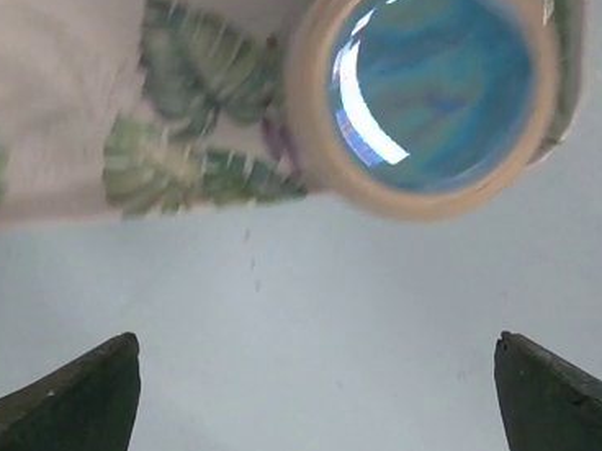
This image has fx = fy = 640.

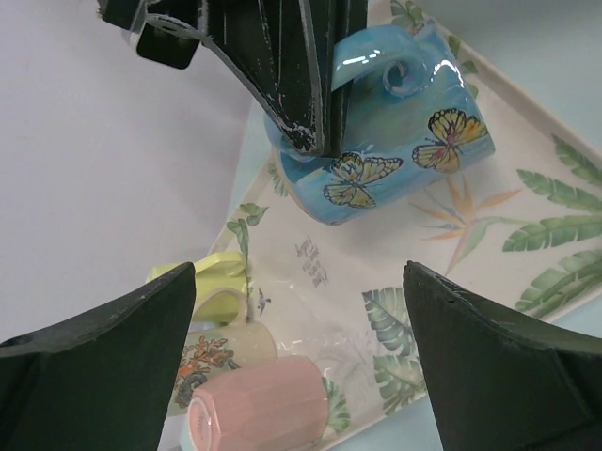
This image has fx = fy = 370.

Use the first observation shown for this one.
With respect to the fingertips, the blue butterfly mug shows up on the right side of the frame.
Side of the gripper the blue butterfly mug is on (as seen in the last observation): right
